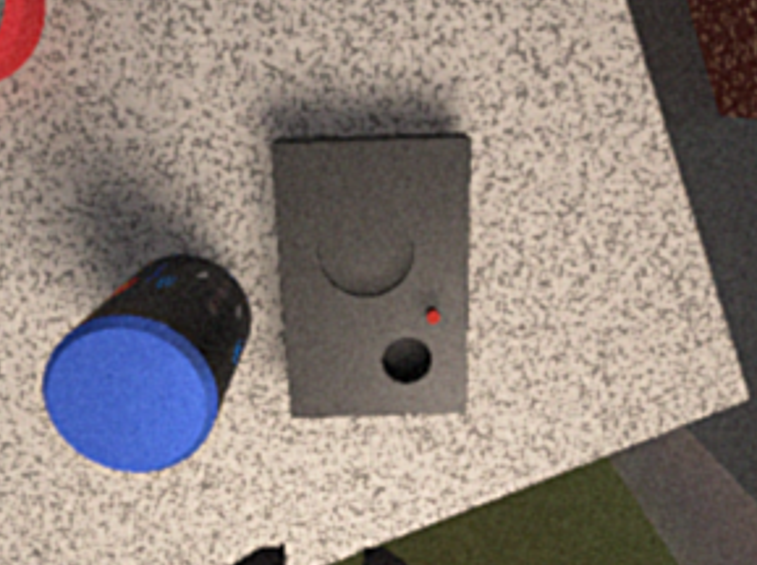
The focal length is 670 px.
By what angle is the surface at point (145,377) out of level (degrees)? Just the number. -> 0
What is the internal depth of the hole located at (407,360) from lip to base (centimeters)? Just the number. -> 2.1
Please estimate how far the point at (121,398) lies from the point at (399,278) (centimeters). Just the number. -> 14.9
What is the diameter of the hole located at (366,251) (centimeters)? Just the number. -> 4.9
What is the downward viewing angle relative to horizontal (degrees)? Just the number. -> 73
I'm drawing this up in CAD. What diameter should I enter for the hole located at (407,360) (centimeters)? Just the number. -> 2.8
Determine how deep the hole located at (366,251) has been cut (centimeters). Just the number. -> 0.5
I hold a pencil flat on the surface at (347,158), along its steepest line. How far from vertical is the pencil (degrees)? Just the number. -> 90
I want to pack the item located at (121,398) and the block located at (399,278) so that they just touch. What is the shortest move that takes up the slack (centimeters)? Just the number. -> 2.1
